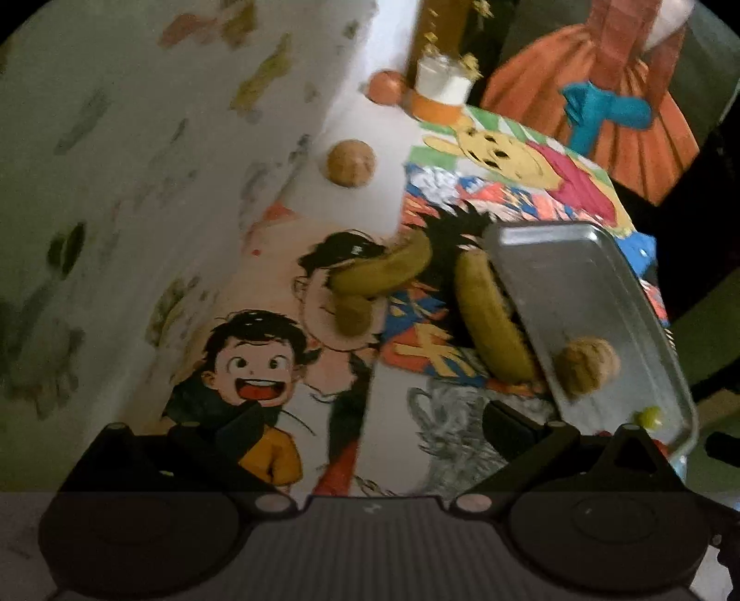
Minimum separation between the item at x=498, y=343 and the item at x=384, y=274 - 2.3 cm
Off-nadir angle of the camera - 35°
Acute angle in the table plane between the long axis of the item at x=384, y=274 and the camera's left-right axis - 39°
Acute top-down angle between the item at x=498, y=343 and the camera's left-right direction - 77°
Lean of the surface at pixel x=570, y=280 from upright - 86°
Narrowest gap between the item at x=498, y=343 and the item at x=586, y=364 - 3.3 cm
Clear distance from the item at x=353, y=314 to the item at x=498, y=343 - 7.2 cm
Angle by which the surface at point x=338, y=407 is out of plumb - 90°
